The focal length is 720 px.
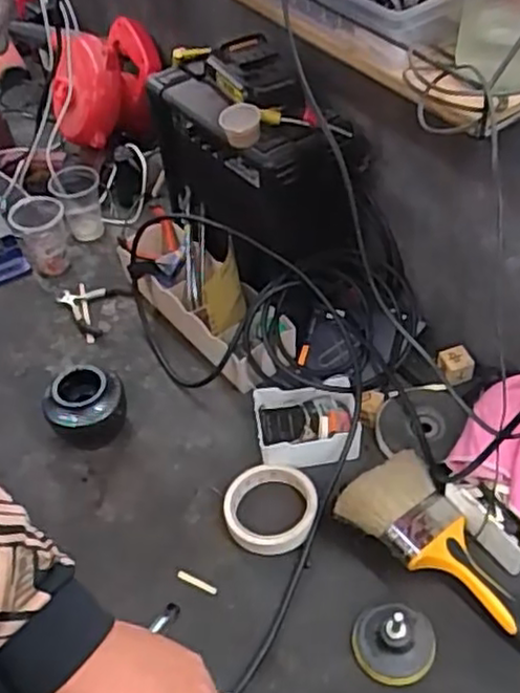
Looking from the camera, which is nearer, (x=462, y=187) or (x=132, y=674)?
(x=132, y=674)

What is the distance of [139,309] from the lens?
0.965 m

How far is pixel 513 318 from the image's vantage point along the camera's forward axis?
722mm

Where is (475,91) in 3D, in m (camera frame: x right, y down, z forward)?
(0.144, -0.170, 0.469)

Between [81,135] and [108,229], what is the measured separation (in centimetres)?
15.1

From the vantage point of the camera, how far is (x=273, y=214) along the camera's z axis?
935 mm

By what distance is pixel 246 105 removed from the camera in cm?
73.7

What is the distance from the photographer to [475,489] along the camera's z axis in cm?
68.1

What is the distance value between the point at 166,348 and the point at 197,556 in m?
0.297

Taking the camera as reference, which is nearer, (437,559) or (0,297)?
(437,559)

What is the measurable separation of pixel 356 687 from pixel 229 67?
62.7 centimetres

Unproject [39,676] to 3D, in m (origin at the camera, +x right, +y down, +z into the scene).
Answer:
(-0.129, 0.194, 0.431)

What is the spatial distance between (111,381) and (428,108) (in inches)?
18.12

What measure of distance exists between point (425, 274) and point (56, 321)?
0.485 m

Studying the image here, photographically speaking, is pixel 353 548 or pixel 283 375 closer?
pixel 353 548

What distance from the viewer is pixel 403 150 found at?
761mm

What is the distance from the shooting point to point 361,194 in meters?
0.838

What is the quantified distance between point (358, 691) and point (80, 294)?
628 mm

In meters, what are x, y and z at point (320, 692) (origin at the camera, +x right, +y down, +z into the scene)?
(0.053, 0.300, 0.623)

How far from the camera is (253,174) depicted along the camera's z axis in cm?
77.3

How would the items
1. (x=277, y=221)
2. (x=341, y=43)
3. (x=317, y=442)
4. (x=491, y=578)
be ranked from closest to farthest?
1. (x=341, y=43)
2. (x=491, y=578)
3. (x=317, y=442)
4. (x=277, y=221)

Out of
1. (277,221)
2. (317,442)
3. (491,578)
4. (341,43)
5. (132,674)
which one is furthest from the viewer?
(277,221)

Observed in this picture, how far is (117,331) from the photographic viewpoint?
0.940m
